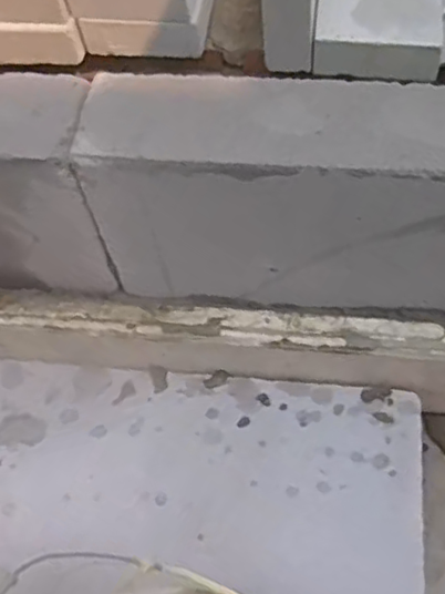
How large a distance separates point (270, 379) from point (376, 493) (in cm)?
12.7

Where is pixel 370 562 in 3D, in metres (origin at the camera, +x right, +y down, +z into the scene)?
(0.109, 0.195, 0.536)

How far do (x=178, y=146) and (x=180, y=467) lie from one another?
10.56 inches

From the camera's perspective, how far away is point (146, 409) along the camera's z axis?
614mm

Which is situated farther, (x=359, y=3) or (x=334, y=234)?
(x=359, y=3)

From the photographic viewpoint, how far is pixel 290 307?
0.583 metres

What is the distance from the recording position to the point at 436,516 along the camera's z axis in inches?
24.40

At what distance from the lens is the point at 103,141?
17.93 inches

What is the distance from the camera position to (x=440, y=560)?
1.981 feet

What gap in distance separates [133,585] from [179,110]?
291 millimetres

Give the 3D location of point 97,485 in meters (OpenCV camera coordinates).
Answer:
(-0.098, 0.149, 0.581)

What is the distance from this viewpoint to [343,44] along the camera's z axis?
1.066m

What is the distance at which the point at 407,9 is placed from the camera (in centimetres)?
110.9

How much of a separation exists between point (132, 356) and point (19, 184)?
204 mm

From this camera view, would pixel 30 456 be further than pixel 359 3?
No

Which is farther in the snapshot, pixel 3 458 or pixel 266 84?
pixel 3 458

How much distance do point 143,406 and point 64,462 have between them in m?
0.076

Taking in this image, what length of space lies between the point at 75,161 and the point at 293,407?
27.6 cm

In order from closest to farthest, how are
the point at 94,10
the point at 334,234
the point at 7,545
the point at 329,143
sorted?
the point at 329,143 < the point at 334,234 < the point at 7,545 < the point at 94,10

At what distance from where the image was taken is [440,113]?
0.439 meters

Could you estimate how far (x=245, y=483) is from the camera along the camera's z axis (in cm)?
57.4

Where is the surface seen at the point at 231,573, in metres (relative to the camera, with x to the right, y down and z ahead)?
(0.007, 0.204, 0.544)

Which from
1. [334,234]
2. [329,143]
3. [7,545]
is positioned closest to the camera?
[329,143]
